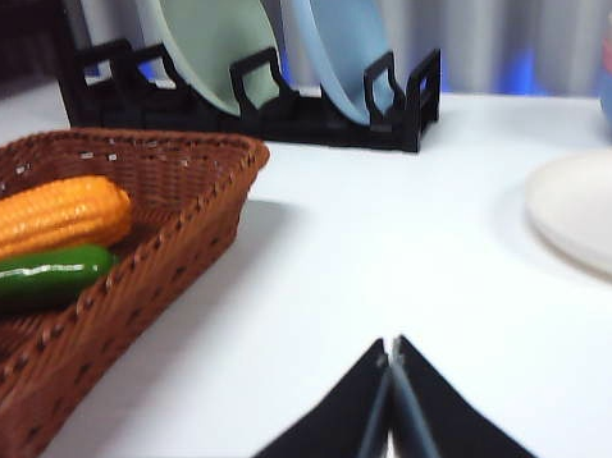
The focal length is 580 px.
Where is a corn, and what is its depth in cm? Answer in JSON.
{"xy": [49, 219], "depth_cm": 34.4}
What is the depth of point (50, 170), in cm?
44.3
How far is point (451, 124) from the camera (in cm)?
66.7
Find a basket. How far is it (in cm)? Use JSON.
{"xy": [165, 257], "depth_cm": 29.7}
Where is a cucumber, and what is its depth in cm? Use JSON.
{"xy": [36, 279], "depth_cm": 31.5}
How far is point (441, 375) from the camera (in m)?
0.11
